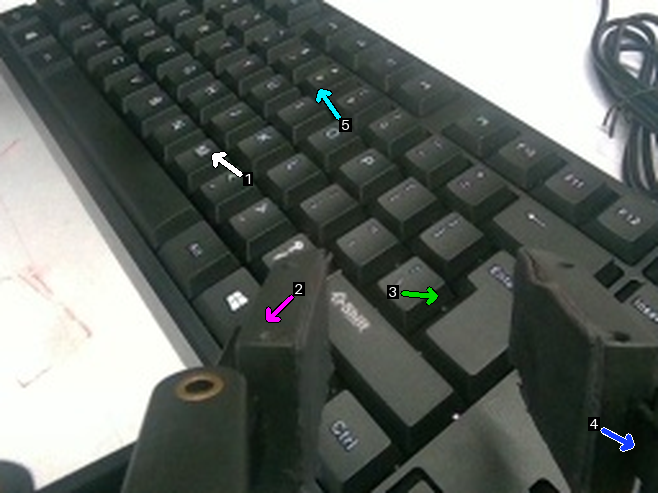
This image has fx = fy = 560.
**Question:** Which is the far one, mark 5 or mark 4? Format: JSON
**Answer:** {"estimate": "mark 5"}

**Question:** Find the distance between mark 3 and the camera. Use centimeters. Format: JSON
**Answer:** {"estimate_cm": 14.3}

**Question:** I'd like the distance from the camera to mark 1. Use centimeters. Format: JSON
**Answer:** {"estimate_cm": 19.0}

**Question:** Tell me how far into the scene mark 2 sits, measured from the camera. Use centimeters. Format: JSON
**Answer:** {"estimate_cm": 8.0}

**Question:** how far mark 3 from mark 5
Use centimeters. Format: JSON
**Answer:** {"estimate_cm": 9.7}

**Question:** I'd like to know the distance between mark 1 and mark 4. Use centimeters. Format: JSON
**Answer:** {"estimate_cm": 15.3}

